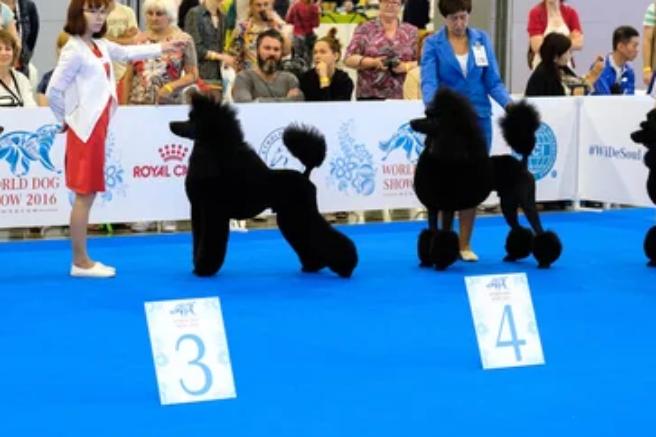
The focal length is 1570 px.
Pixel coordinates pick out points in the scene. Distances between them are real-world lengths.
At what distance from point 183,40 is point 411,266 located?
1.79 meters

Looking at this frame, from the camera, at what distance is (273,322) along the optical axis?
6.74 metres

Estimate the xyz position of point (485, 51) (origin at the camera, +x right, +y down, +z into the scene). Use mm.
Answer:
(832, -887, 8375)

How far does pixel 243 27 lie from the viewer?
11190 millimetres

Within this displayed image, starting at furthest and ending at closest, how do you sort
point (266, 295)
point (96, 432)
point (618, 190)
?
point (618, 190)
point (266, 295)
point (96, 432)

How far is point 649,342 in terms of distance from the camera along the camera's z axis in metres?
6.46

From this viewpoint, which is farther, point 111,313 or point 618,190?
point 618,190

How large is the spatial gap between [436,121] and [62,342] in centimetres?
260

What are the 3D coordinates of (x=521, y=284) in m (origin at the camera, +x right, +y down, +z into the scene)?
(0.71, 0.24, 5.83)

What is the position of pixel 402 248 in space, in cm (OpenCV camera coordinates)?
(43, 17, 922)

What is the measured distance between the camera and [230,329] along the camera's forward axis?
6.52 m

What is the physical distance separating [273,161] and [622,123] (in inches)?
101

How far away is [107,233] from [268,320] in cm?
308

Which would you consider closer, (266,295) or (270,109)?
(266,295)

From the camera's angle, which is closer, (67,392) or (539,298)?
(67,392)

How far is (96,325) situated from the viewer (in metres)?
6.61

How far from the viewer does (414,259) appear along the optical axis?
881cm

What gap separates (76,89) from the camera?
303 inches

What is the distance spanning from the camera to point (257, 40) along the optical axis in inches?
384

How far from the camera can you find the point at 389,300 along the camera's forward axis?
7.40 metres

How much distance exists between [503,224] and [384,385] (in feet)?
16.1

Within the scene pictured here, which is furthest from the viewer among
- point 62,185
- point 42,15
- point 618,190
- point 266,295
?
point 42,15

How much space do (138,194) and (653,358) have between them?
4.17 meters
